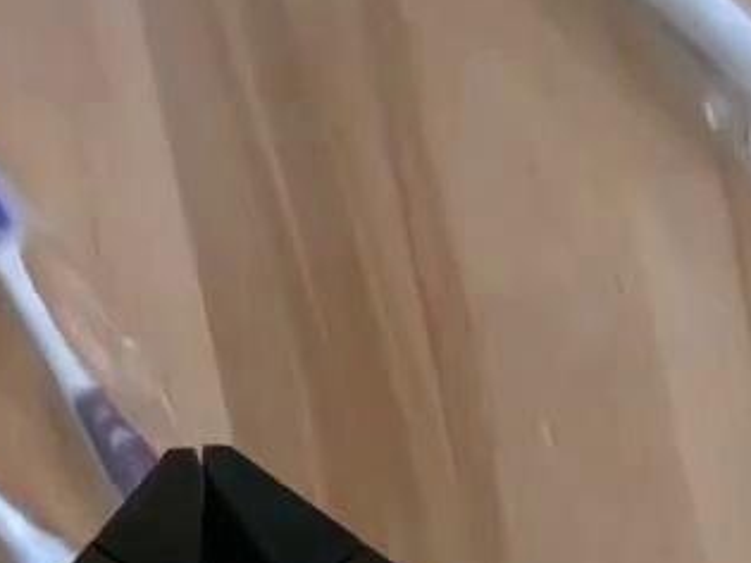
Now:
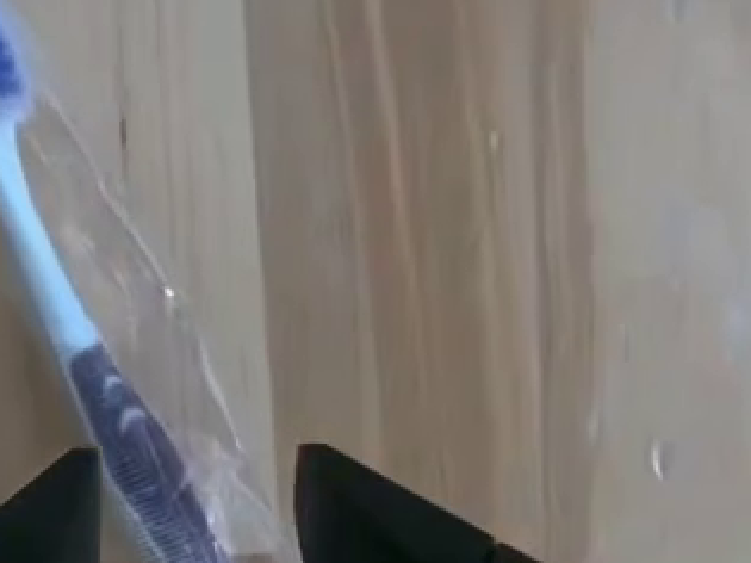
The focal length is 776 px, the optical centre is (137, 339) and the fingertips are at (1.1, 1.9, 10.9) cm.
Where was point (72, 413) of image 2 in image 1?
[81, 436]
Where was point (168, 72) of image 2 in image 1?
[119, 199]
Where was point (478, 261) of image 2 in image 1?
[369, 295]
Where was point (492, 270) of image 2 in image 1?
[381, 300]
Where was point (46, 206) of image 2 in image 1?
[48, 297]
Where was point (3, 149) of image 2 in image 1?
[11, 263]
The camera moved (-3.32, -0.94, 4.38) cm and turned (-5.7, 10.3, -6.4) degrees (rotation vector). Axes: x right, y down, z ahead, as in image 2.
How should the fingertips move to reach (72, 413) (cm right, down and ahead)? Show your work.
In image 1: (81, 436)
Lens distortion: small
Corrected for the turn = (81, 436) rotated by (5.7, -10.3, 6.4) degrees = (-68, 345)
Parallax in x = -68 - 72 = -140 px
Pixels from centre = -68 - 137 = -205 px
Depth = (focal length · move right - pixels from centre · move ahead) / parallax = (776 · (-3.32) - (-205) · 4.38) / (-140) = (-2576.32 - (-897.9)) / (-140) = -1678.42 / (-140) = 12.0 cm
Right of the camera = (x - centre x) · depth / focal length = (72 - 137) · 12.0 / 776 = -1.0 cm
Down from the camera = (y - centre y) · depth / focal length = (413 - 339) · 12.0 / 776 = 1.1 cm
From the fingertips = (right, down, depth) - fingertips = (-1.0, 1.1, 12.0) - (1.1, 1.9, 10.9) = (-2.1, -0.8, 1.1) cm
Between the fingers? maybe
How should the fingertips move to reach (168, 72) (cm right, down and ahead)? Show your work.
In image 1: (119, 199)
Lens distortion: small
Corrected for the turn = (119, 199) rotated by (5.7, -10.3, 6.4) degrees = (-4, 105)
Parallax in x = -4 - 168 = -172 px
Pixels from centre = -4 - 137 = -141 px
Depth = (focal length · move right - pixels from centre · move ahead) / parallax = (776 · (-3.32) - (-141) · 4.38) / (-172) = (-2576.32 - (-617.58)) / (-172) = -1958.74 / (-172) = 11.4 cm
Right of the camera = (x - centre x) · depth / focal length = (168 - 137) · 11.4 / 776 = 0.5 cm
Down from the camera = (y - centre y) · depth / focal length = (72 - 339) · 11.4 / 776 = -3.9 cm
From the fingertips = (right, down, depth) - fingertips = (0.5, -3.9, 11.4) - (1.1, 1.9, 10.9) = (-0.6, -5.8, 0.5) cm
Between the fingers? no
